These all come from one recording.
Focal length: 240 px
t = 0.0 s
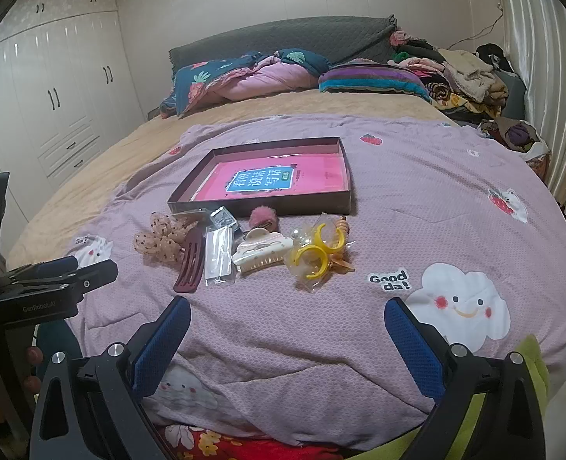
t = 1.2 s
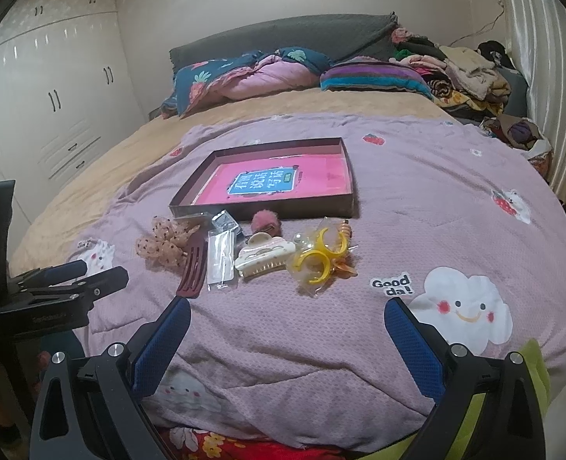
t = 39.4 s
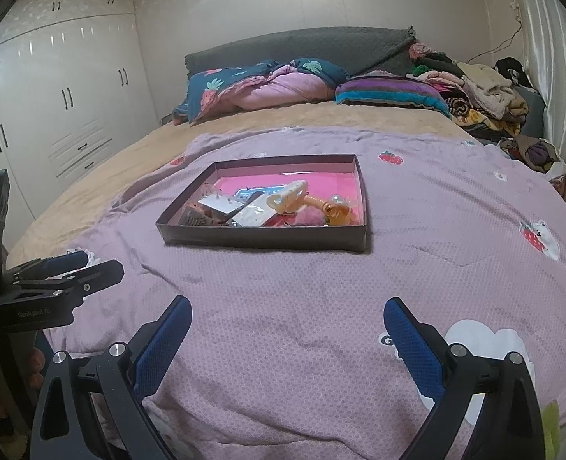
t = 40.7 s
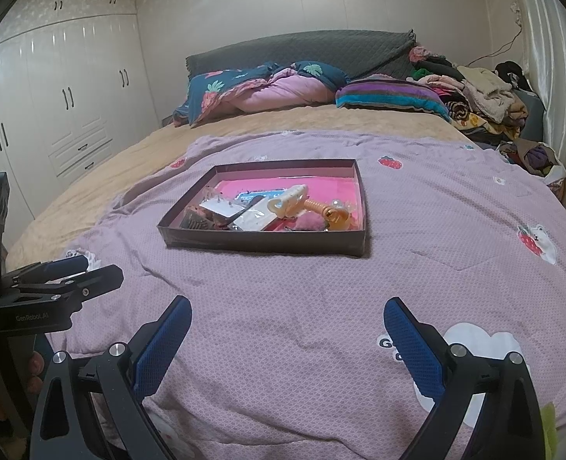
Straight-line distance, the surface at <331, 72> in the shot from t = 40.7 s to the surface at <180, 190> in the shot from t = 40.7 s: 46.1 in.
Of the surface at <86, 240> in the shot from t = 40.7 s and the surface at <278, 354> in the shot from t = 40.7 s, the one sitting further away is the surface at <86, 240> in the shot from t = 40.7 s.
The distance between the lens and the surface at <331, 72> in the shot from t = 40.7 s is 45.3 in.
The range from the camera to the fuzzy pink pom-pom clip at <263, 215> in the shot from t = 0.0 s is 12.6 in.
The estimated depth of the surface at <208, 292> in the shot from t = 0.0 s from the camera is 10.7 in.
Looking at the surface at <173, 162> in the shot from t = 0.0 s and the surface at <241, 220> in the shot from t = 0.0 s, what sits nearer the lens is the surface at <241, 220> in the shot from t = 0.0 s.
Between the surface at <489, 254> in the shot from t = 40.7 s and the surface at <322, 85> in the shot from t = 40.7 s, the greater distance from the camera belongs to the surface at <322, 85> in the shot from t = 40.7 s.
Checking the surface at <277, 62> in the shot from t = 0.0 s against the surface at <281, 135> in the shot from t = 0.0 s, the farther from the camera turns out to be the surface at <277, 62> in the shot from t = 0.0 s.
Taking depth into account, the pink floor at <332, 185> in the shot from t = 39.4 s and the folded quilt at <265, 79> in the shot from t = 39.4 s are 45.9 in apart.
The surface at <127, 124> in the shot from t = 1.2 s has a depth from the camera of 85.0 in.
